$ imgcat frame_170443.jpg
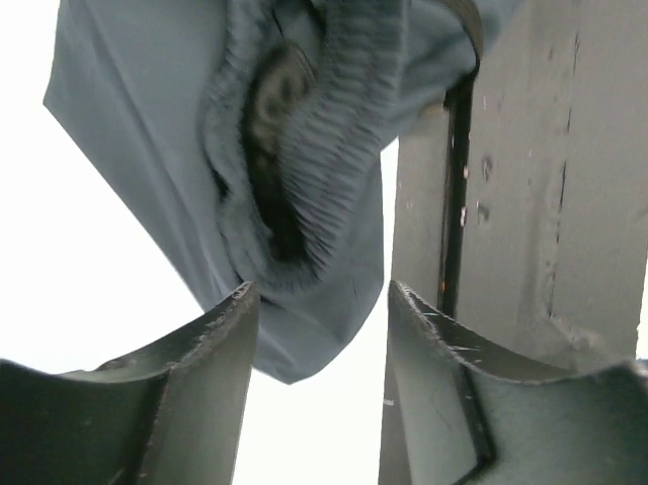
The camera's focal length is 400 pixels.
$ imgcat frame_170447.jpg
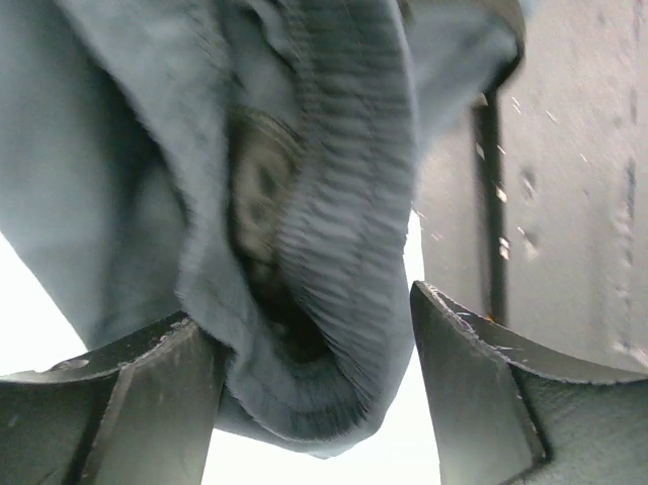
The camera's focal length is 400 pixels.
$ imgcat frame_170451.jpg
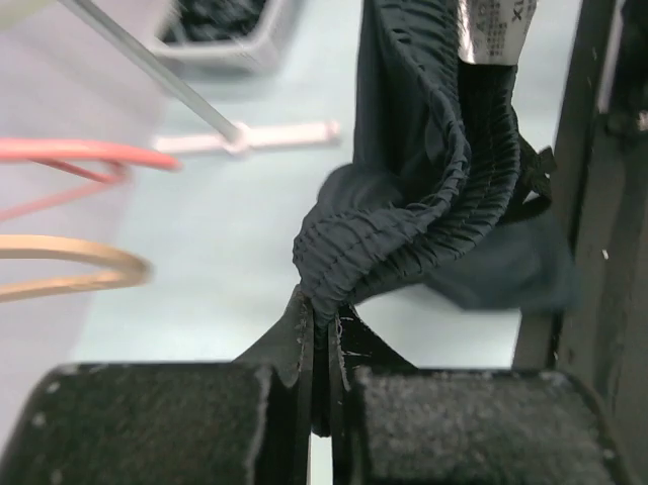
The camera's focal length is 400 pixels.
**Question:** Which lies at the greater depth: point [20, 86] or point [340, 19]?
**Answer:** Point [340, 19]

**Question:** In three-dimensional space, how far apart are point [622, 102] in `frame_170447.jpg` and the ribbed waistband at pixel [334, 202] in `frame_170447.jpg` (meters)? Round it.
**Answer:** Approx. 0.15 m

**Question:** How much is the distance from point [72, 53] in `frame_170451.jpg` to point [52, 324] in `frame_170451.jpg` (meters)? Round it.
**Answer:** Approx. 0.45 m

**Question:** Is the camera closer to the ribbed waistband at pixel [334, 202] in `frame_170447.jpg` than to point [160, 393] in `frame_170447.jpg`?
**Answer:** No

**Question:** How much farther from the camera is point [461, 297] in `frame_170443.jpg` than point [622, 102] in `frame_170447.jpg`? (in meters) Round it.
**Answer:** 0.07 m

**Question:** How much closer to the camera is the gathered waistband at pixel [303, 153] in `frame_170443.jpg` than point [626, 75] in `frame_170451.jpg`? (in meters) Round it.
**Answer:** 0.33 m

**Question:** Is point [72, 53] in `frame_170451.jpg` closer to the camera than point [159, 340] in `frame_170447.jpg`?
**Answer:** No

